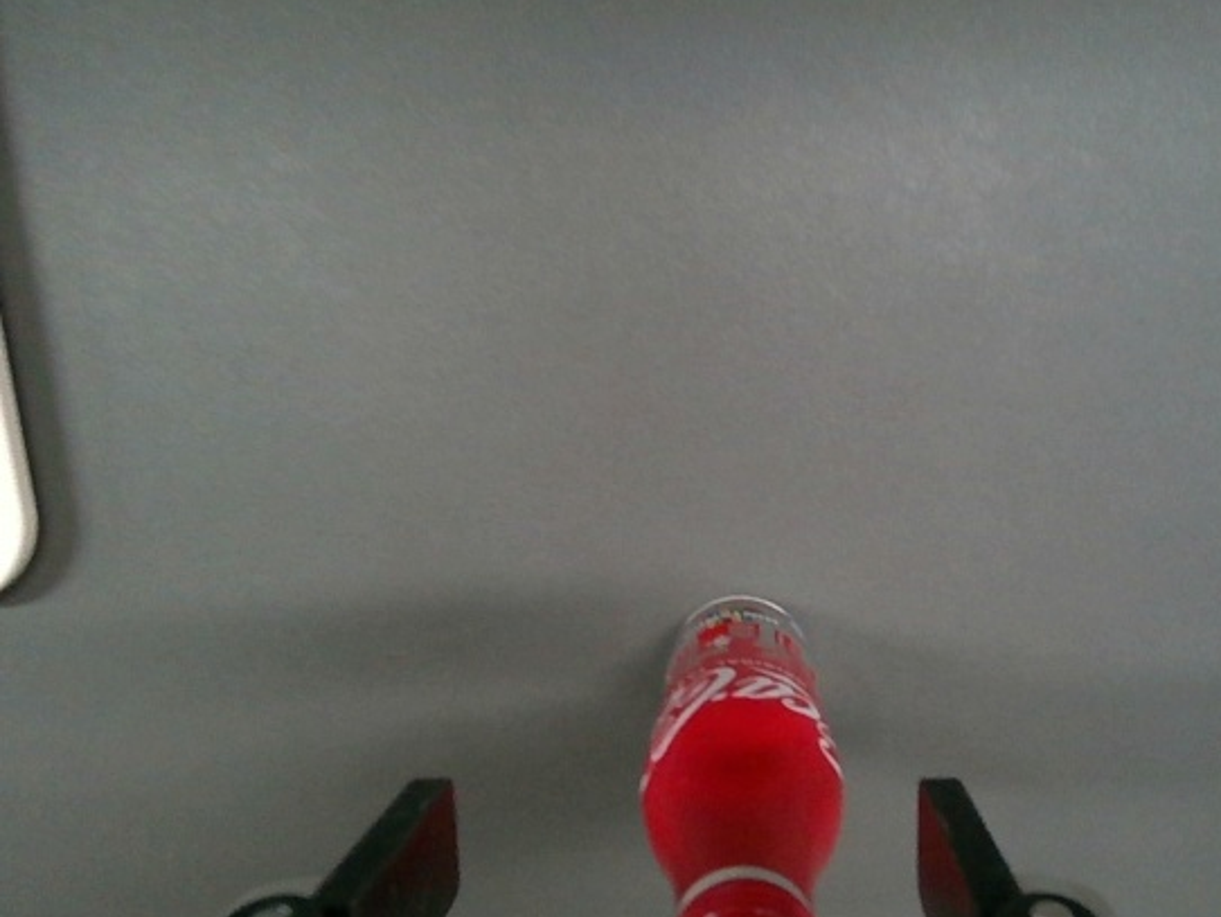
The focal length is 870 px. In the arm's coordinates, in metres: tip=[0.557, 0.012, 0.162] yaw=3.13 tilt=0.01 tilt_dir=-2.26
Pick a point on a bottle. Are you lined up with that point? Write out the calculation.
Bottle: at (744, 771)
Spot straight below the gripper: (705, 591)
Offset right in the image ≈ 0.012 m
Offset up in the image ≈ -0.011 m
Image right, in the arm's axes = (cos(yaw), sin(yaw)) = (cos(3.13), sin(3.13)) = (-1.000, 0.012)
Image up, in the arm's axes = (-sin(yaw), cos(yaw)) = (-0.012, -1.000)
Move = offset right · image right + offset up · image up = 0.012 · (-1.000, 0.012) + (-0.011) · (-0.012, -1.000) = (-0.012, 0.011) m
New position = tip + move = (0.557, 0.012) + (-0.012, 0.011) = (0.545, 0.023) m
Distance to move = √((-0.012)² + 0.011²) = 0.016 m
Lined up (within 0.02 m)? 0.016 < 0.02, so yes
